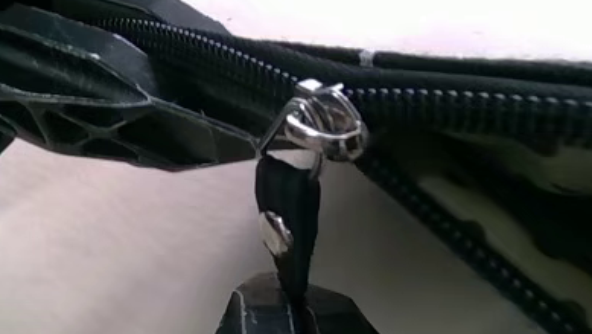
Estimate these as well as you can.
**how wide would u say the metal zipper slider near (x=321, y=121) is
Measure in millimetres. Leave out the unit.**
10

**What distance is the metal zipper slider near (x=321, y=121) from the camera at in millimetres? Leave out the unit.**
70

